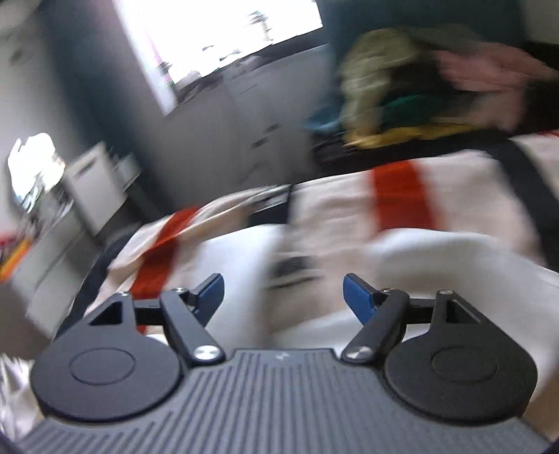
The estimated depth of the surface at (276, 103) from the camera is 1324 mm.
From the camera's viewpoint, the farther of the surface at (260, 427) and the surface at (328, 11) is the surface at (328, 11).
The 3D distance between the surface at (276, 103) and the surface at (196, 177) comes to 725 mm.
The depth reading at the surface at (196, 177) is 1649 mm.
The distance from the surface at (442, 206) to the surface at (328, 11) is 1175 mm.
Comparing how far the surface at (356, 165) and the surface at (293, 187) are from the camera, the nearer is the surface at (293, 187).
